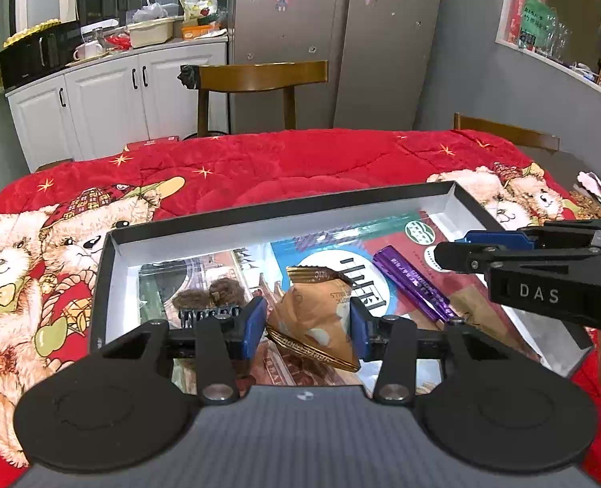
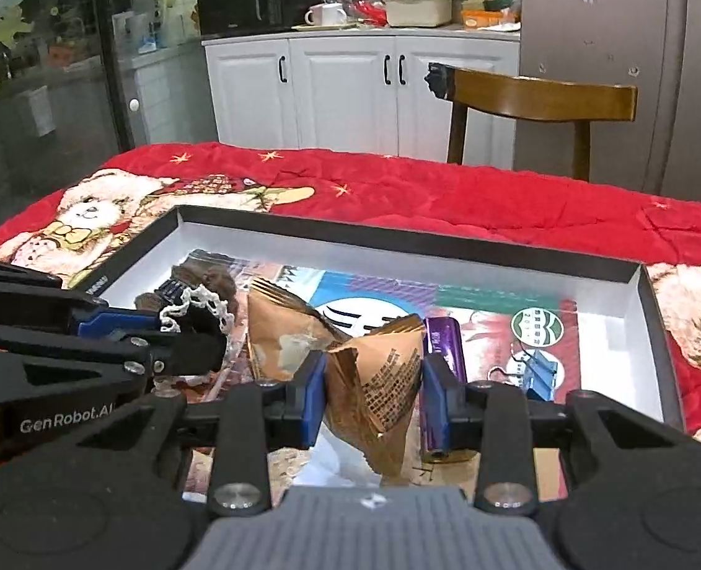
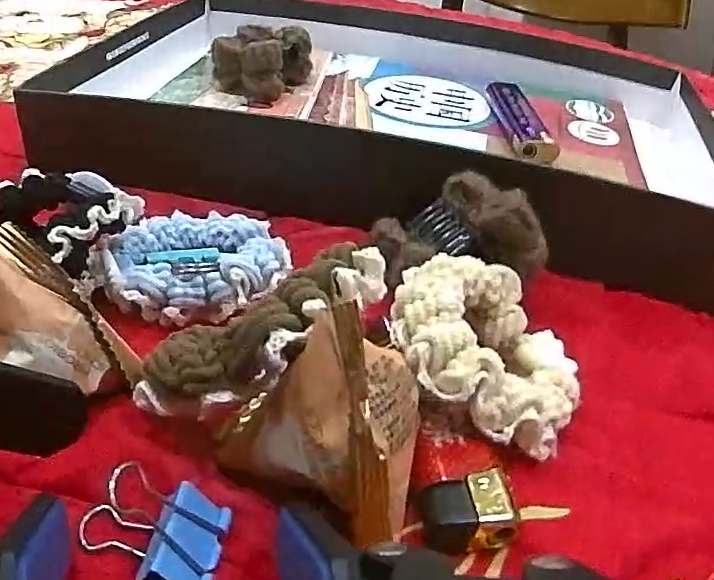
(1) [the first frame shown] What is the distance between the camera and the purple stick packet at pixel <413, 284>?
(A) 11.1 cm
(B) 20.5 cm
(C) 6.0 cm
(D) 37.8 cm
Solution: B
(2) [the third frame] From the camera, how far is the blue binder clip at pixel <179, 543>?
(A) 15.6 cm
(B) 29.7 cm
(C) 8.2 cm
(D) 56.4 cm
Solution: A
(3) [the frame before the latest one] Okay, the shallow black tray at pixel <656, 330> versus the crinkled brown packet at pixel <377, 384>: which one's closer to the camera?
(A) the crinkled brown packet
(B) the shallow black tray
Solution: A
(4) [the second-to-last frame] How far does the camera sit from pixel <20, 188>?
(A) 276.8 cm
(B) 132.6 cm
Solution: B
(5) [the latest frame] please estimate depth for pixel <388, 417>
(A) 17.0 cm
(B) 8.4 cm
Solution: A
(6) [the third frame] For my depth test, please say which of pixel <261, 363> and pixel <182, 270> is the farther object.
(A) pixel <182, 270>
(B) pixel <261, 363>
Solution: A
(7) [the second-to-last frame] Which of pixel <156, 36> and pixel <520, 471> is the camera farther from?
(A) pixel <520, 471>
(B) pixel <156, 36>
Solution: B
